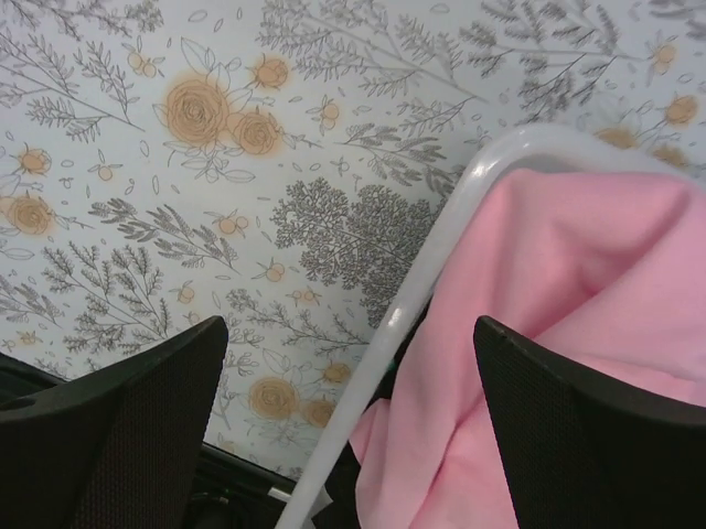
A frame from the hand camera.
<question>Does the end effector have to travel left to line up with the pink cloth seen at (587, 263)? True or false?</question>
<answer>False.</answer>
